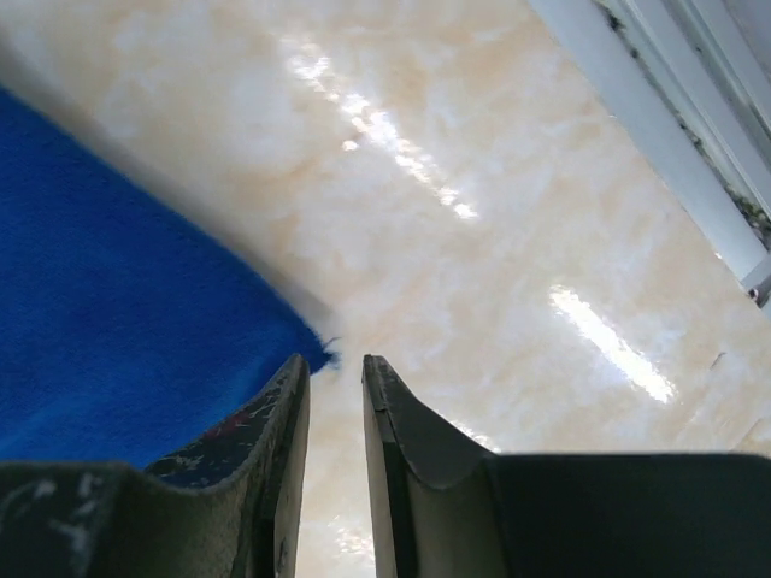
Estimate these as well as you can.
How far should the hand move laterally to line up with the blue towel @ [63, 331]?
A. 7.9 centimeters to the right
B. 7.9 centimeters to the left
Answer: B
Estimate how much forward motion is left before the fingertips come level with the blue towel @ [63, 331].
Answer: 0.7 centimeters.
